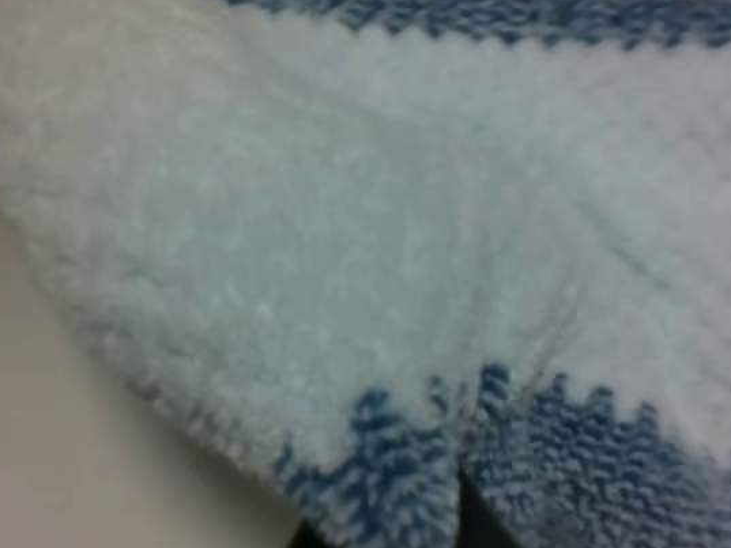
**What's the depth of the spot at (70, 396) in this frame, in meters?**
0.189 m.

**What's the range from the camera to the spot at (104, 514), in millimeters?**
97 mm.

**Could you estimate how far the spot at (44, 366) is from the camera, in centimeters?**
18.9 cm.

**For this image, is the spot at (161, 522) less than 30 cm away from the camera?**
Yes.

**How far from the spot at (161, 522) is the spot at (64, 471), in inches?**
1.1 in.

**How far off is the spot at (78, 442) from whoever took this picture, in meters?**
0.189 m.

